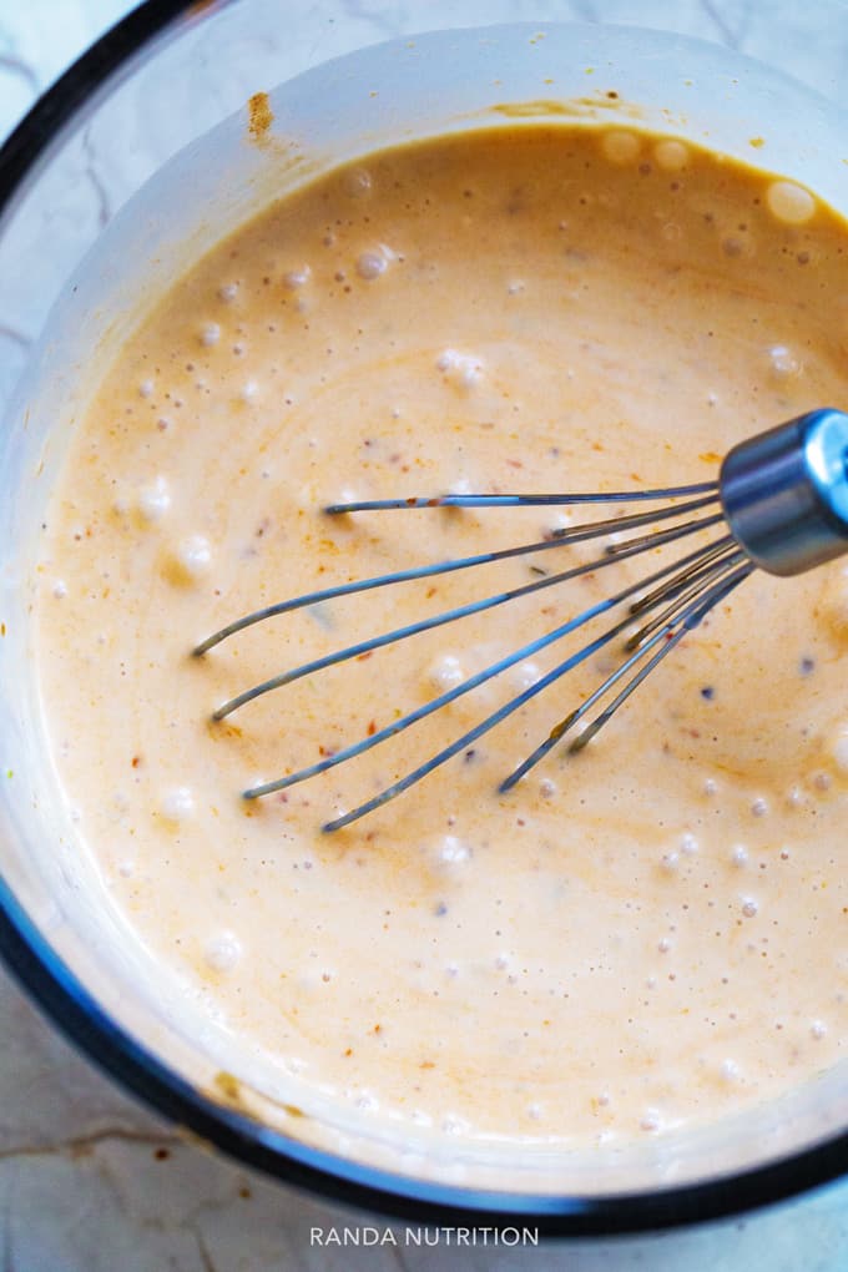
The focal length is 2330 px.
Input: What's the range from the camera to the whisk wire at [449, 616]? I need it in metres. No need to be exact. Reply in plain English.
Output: Somewhere near 0.39m.
